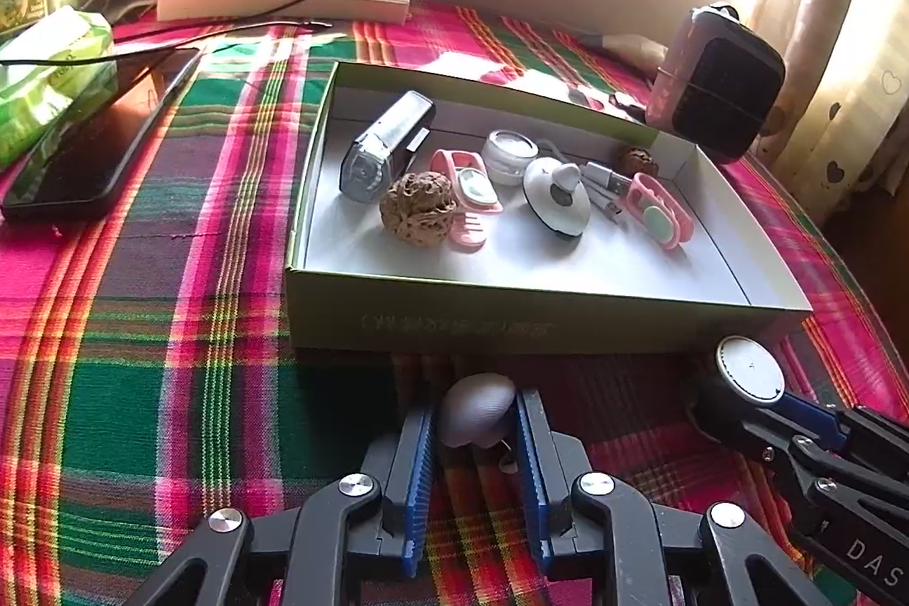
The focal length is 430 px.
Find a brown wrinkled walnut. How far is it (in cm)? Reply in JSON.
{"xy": [417, 205], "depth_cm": 15.0}
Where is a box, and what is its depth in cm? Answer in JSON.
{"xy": [468, 306], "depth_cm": 12.2}
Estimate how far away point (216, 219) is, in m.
0.150
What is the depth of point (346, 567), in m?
0.060
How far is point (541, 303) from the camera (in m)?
0.126
